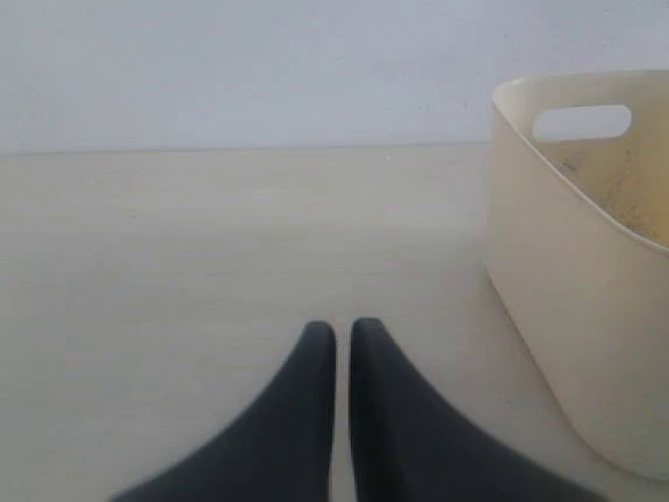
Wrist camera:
Does the point at 321,148 or the point at 402,228 sit farther from the camera? Answer in a sentence.
=> As for the point at 321,148 and the point at 402,228, the farther away is the point at 321,148.
The point at 123,150 or the point at 272,371, which one's closer? Answer in a sentence.
=> The nearer to the camera, of the point at 272,371 and the point at 123,150, is the point at 272,371.
Estimate the true distance between the point at 423,213 and the point at 93,21. Roughly is fine. Answer in a sentence.
=> As the crow flies, the point at 423,213 to the point at 93,21 is 0.39 m.
How far back from the lens is the point at 423,213? Roughly is fine. Answer in a sentence.
=> Measured from the camera, the point at 423,213 is 0.53 m away.
If you stretched a string from the point at 110,50 straight to the point at 321,148, how long would it be? Roughly is fine. Answer in a sentence.
=> Measured in 3D, the distance from the point at 110,50 to the point at 321,148 is 0.25 m.
Camera distance of the point at 93,21? Roughly is fine. Answer in a sentence.
=> Seen from the camera, the point at 93,21 lies at a depth of 0.59 m.
Could you check if the point at 110,50 is closer to the camera than 1.5 m? Write 1 for yes and 0 for no.
=> 1
How far is it from the point at 123,150 over to the point at 402,228? Roughly is fine. Answer in a sentence.
=> The direct distance between the point at 123,150 and the point at 402,228 works out to 0.36 m.
